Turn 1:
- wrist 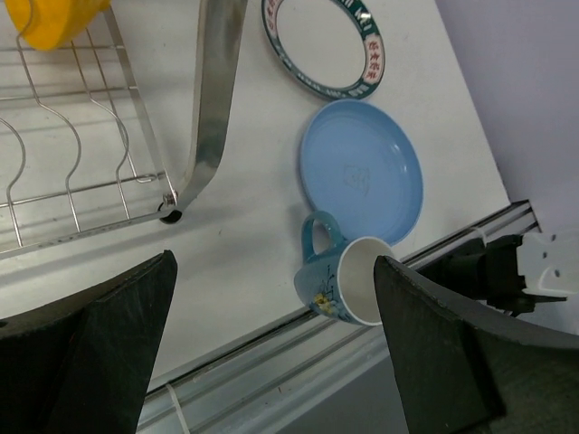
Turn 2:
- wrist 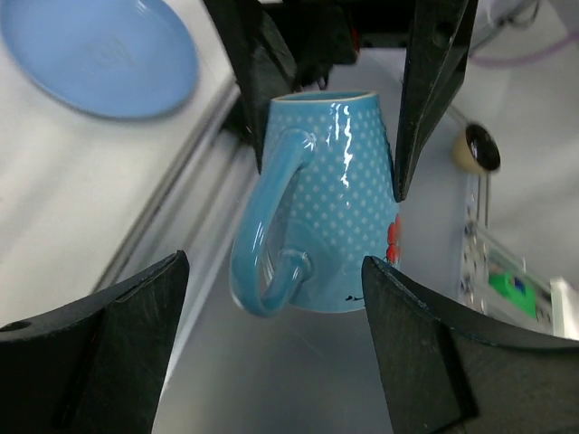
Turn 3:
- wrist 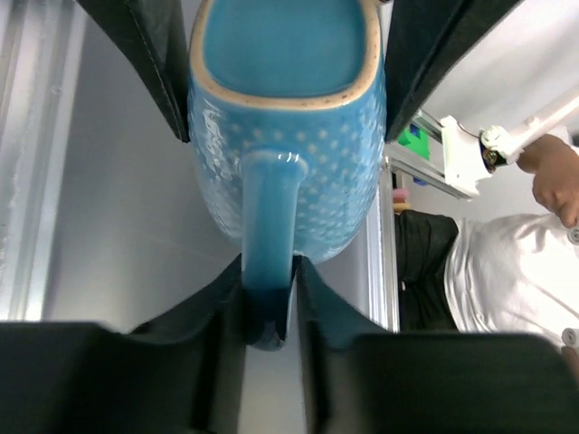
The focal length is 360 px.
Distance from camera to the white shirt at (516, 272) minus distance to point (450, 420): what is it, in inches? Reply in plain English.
It's 31.8 inches deeper.
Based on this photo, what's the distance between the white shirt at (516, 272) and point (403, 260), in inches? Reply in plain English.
10.2 inches
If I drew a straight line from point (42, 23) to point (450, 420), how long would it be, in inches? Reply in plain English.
I get 14.4 inches.
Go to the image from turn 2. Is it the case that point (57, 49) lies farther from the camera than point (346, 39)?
Yes
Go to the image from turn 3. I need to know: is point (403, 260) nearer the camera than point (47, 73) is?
No
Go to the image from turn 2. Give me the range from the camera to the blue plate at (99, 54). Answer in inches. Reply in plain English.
Depth: 15.8 inches.
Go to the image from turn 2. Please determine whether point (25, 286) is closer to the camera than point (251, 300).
No
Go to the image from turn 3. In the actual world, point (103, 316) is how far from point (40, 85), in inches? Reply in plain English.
My estimate is 7.3 inches.
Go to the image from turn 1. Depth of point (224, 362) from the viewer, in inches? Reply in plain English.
13.9 inches.
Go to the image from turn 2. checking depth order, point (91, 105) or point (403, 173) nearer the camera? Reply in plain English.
That's point (403, 173).
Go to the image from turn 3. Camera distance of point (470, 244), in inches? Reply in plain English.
Roughly 36.7 inches from the viewpoint.
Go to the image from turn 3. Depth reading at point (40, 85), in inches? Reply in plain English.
10.6 inches from the camera.
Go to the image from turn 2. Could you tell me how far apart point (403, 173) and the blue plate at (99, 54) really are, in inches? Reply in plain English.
15.5 inches
